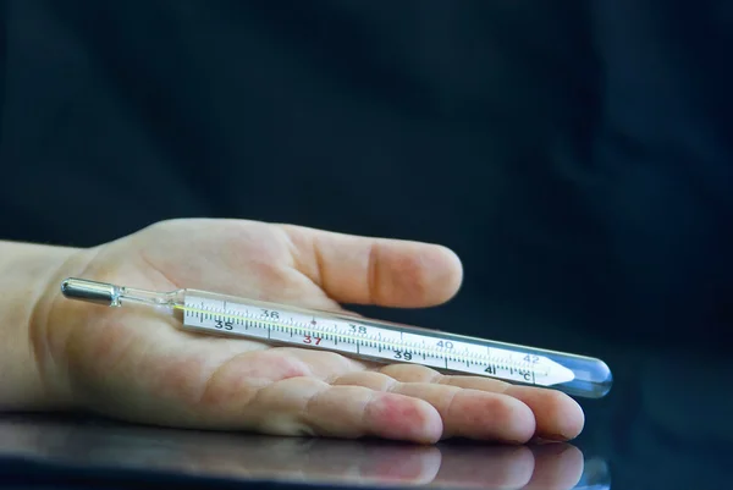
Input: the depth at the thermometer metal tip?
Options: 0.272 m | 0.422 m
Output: 0.272 m
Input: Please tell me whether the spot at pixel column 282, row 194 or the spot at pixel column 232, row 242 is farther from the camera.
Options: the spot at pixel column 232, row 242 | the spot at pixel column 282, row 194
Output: the spot at pixel column 282, row 194
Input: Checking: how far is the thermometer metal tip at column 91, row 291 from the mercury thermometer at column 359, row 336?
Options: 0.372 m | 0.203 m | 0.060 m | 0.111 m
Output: 0.060 m
